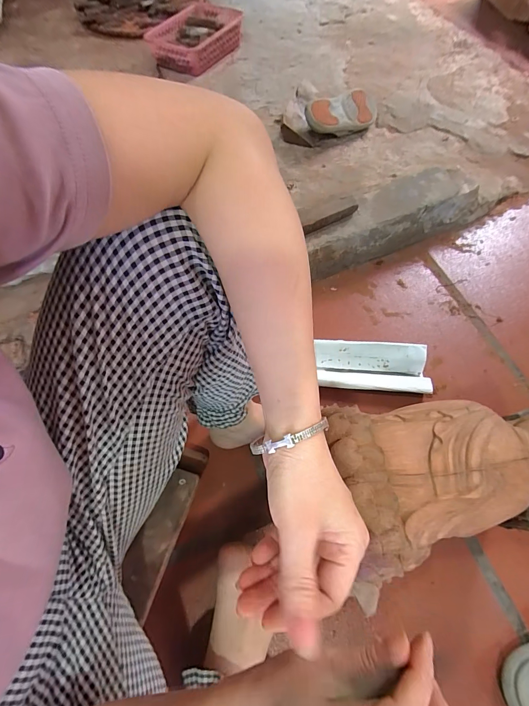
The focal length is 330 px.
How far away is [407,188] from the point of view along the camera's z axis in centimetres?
75.7

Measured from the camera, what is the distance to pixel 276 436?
221 mm

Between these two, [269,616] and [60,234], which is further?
[269,616]

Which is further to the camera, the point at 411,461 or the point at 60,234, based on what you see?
the point at 411,461

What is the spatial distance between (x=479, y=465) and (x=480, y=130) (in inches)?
45.09

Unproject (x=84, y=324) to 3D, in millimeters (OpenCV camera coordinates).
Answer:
(-133, -21, 244)

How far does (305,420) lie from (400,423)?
0.246m

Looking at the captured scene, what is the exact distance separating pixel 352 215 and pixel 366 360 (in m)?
0.317

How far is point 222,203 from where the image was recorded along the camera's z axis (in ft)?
0.701

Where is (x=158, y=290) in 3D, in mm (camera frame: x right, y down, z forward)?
(-77, -45, 237)

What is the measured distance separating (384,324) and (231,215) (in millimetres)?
555

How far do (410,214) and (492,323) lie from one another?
0.291 m

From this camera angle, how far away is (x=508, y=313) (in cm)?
69.7

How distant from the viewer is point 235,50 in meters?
1.267

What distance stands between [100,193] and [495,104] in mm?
1521

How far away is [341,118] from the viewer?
93.4cm

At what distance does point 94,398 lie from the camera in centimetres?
27.1

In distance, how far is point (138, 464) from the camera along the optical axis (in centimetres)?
32.2

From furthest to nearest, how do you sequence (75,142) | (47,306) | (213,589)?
(213,589)
(47,306)
(75,142)

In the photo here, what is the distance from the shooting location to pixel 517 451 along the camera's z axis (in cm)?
37.1

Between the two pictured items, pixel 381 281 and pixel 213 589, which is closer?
pixel 213 589

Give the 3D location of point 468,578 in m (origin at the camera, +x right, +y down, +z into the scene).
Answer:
(0.299, 0.330, 0.481)

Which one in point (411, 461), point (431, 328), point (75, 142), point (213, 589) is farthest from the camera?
point (431, 328)
